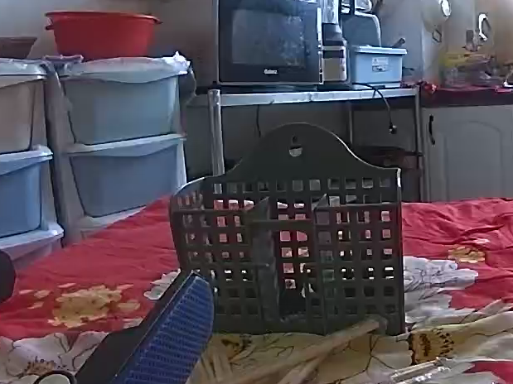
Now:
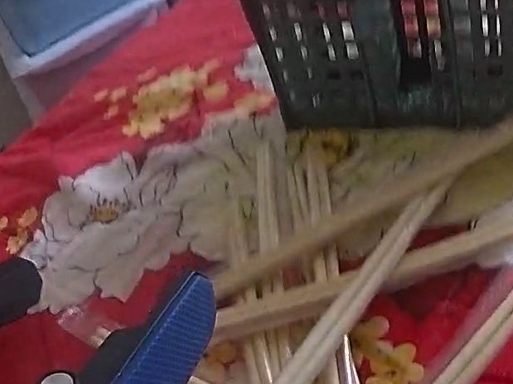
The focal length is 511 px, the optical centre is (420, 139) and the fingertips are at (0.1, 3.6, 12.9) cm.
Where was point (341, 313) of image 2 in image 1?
out of view
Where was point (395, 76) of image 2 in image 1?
[276, 302]
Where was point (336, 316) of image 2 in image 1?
out of view
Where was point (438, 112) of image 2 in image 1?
[309, 323]
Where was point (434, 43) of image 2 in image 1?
[304, 280]
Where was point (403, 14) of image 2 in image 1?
[282, 257]
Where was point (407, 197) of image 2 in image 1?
[289, 366]
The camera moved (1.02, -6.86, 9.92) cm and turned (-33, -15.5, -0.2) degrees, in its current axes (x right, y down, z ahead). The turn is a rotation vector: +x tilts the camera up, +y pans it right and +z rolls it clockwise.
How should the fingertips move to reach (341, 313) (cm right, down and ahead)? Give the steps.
Same point in image 1: out of view, so can't triangulate
Depth by eye ≈ 17.8 cm
Right of the camera ≈ -2.9 cm
Down from the camera ≈ 6.4 cm
Offset = (right, down, depth) - fingertips = (-2.9, 6.4, 17.8) - (0.1, 3.6, 12.9) = (-3.0, 2.8, 4.9) cm
Between the fingers? no
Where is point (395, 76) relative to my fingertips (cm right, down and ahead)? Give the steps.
Same point in image 1: (276, 302)
Lens distortion: too large to triangulate
Depth by eye ≈ 27.6 cm
Right of the camera = (x - centre x) · depth / focal length = (395 - 420) · 27.6 / 511 = -1.4 cm
Down from the camera = (y - centre y) · depth / focal length = (76 - 139) · 27.6 / 511 = -3.4 cm
Offset = (right, down, depth) - fingertips = (-1.4, -3.4, 27.6) - (0.1, 3.6, 12.9) = (-1.5, -7.0, 14.7) cm
Between the fingers? no
